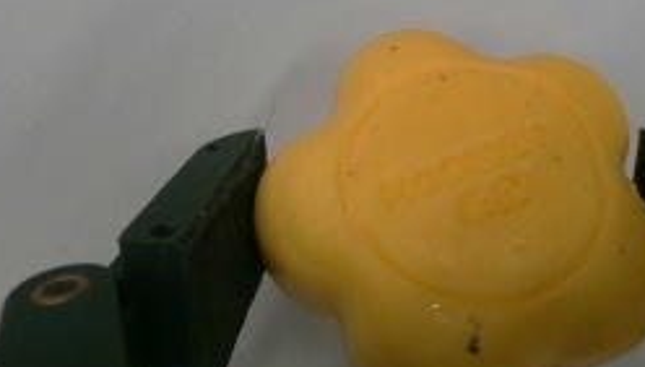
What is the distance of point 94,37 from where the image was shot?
0.133 m

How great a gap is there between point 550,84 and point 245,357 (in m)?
0.081

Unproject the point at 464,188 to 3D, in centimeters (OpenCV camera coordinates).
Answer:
(1.8, 0.1, 6.9)

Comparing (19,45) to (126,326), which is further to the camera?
(19,45)

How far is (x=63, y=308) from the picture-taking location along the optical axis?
0.216 feet

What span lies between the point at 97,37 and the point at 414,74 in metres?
0.088

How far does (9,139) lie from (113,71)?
0.027m

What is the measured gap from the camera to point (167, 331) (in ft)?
0.233

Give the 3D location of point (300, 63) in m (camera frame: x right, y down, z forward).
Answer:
(-0.005, -0.027, 0.126)

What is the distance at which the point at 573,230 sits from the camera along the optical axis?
67 mm

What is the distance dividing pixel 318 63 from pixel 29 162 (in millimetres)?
67

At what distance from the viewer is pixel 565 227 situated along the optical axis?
0.221ft

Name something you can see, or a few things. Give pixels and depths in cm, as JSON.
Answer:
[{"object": "yellow flower-shaped soap bar", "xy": [466, 243], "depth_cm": 6.8}]

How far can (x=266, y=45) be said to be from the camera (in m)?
0.128

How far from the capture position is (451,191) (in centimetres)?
6.9

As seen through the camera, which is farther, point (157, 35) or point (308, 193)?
point (157, 35)

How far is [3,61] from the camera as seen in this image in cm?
13.6

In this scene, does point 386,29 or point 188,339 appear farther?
point 386,29
